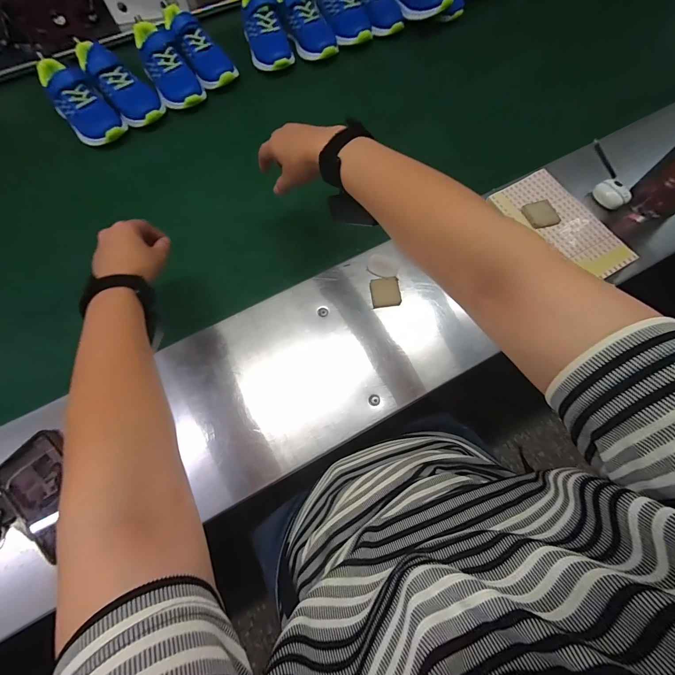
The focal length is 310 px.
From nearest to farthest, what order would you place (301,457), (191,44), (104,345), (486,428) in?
(104,345), (301,457), (486,428), (191,44)

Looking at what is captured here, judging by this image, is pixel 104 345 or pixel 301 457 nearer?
pixel 104 345

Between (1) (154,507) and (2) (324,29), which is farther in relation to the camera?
(2) (324,29)

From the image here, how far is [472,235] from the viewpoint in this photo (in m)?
0.229

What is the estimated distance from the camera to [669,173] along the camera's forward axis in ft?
1.542

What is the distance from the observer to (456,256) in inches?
9.67

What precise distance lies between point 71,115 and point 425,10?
2.593ft

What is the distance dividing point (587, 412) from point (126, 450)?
0.294m

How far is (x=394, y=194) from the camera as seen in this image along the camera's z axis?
25.9 centimetres

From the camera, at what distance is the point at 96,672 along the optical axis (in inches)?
5.54

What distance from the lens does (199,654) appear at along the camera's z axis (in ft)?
0.507

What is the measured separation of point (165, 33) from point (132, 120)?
0.615ft

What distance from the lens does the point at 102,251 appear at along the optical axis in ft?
1.169

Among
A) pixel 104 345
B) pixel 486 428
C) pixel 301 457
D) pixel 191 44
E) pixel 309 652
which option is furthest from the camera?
pixel 191 44

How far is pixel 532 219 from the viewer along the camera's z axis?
50.2 centimetres

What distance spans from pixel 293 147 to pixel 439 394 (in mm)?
431

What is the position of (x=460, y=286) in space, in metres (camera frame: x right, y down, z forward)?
(0.100, -0.041, 0.255)

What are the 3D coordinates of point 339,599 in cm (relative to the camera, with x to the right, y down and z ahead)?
(0.1, 19.6, 23.5)

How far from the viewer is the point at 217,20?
75.4 centimetres

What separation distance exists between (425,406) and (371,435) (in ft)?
0.357

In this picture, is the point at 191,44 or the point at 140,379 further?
the point at 191,44

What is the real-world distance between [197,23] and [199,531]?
932 millimetres

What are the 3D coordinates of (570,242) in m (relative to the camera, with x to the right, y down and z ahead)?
(0.371, -0.151, 0.498)
